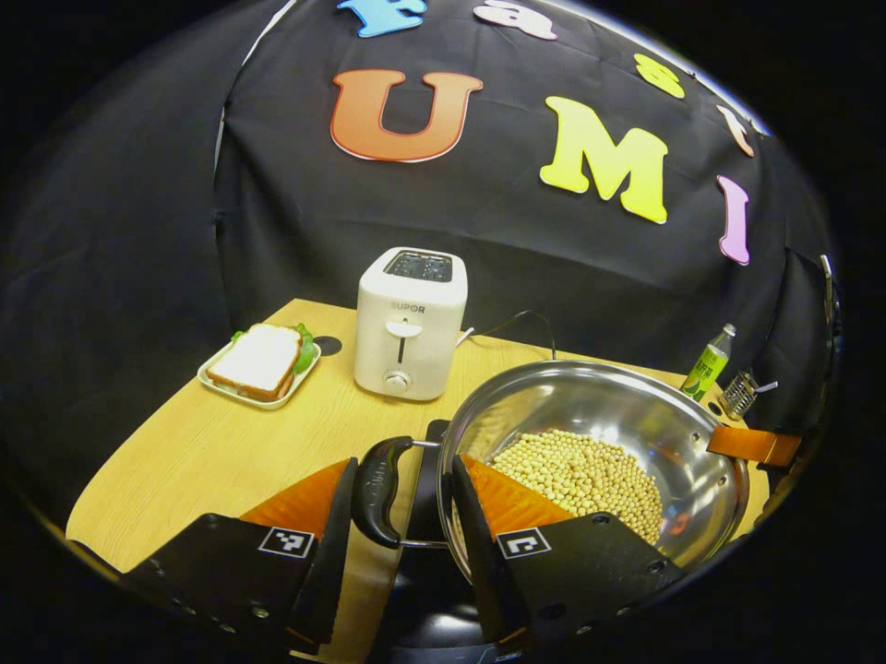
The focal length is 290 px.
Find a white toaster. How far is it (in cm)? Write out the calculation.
Location: (411, 305)
Edge pixels: (357, 314), (458, 331)
Apparent size = sqrt((458 - 357)^2 + (331 - 314)^2) = 102 px
Actual size: about 9.8 cm
Distance = focal length * actual size / apparent size = 290 * 9.8 / 102 = 27.9 cm
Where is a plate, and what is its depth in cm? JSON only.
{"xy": [226, 390], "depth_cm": 28.1}
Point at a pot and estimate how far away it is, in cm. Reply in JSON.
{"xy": [583, 397], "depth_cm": 22.5}
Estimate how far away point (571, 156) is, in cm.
42.0
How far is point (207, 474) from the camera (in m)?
0.19
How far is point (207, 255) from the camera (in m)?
0.51
